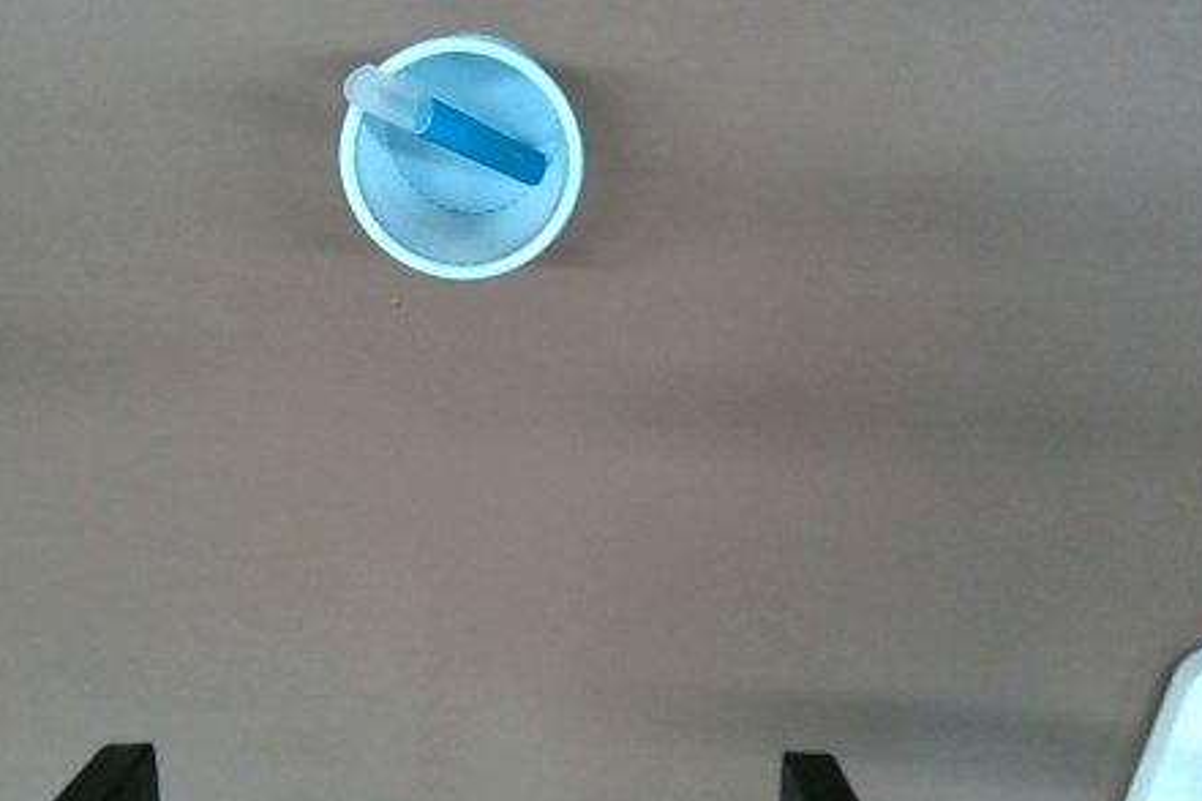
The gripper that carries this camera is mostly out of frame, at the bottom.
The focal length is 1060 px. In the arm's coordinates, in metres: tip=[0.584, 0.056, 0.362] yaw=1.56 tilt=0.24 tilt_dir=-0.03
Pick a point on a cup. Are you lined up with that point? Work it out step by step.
Cup: at (461, 241)
Spot straight below the gripper: (519, 250)
Gap right in the picture ~ -0.023 m
Gap up in the picture ~ 0.017 m
Picture right, in the arm's axes = (cos(yaw), sin(yaw)) = (cos(1.56), sin(1.56)) = (0.011, 1.000)
Picture up, in the arm's axes = (-sin(yaw), cos(yaw)) = (-1.000, 0.011)
Move = gap right * picture right + gap up * picture up = -0.023 * (0.011, 1.000) + 0.017 * (-1.000, 0.011) = (-0.017, -0.023) m
Target = tip + move = (0.584, 0.056) + (-0.017, -0.023) = (0.567, 0.033) m
Length of the move = sqrt((-0.017)**2 + (-0.023)**2) = 0.029 m
Lined up (within 0.02 m)? 0.029 >= 0.02, so no
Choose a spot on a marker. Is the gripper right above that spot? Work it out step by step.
Marker: at (472, 134)
Spot straight below the gripper: (519, 250)
Gap right in the picture ~ -0.016 m
Gap up in the picture ~ 0.063 m
Picture right, in the arm's axes = (cos(yaw), sin(yaw)) = (cos(1.56), sin(1.56)) = (0.011, 1.000)
Picture up, in the arm's axes = (-sin(yaw), cos(yaw)) = (-1.000, 0.011)
Move = gap right * picture right + gap up * picture up = -0.016 * (0.011, 1.000) + 0.063 * (-1.000, 0.011) = (-0.063, -0.015) m
Target = tip + move = (0.584, 0.056) + (-0.063, -0.015) = (0.521, 0.041) m
Length of the move = sqrt((-0.063)**2 + (-0.015)**2) = 0.065 m
Lined up (within 0.02 m)? 0.065 >= 0.02, so no
